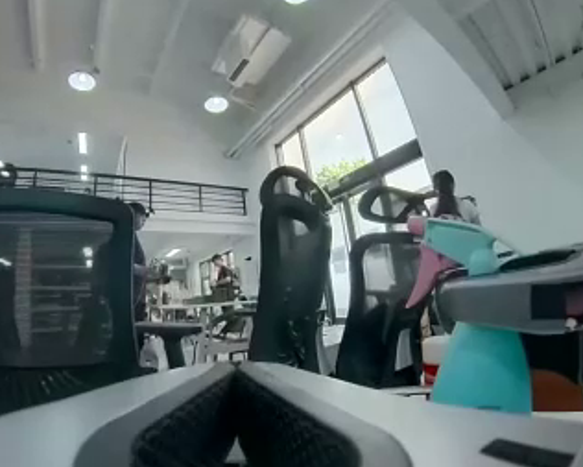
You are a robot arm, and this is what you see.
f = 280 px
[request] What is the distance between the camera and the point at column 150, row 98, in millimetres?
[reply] 5504 mm.
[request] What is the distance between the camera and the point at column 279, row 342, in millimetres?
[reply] 749 mm.
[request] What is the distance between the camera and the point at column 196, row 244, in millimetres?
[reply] 6231 mm.
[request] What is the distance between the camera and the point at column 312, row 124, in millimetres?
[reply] 5627 mm.
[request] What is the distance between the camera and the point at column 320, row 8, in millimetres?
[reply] 4023 mm.
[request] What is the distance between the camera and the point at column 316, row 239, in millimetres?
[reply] 910 mm.
